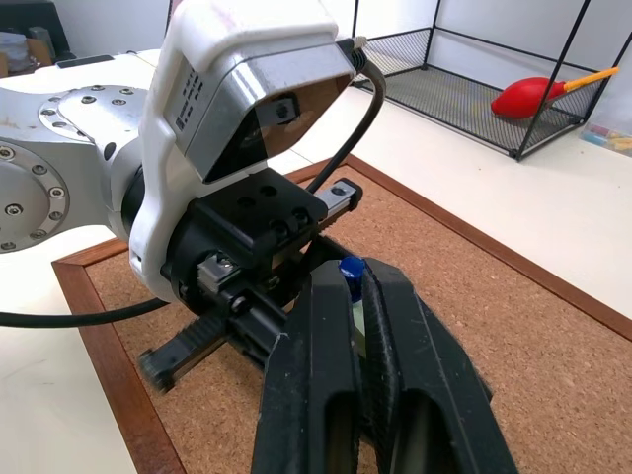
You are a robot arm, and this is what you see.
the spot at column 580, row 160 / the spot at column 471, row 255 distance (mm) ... 267
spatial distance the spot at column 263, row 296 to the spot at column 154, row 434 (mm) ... 117
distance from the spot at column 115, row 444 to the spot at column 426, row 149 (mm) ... 411
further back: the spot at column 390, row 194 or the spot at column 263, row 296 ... spot at column 390, row 194
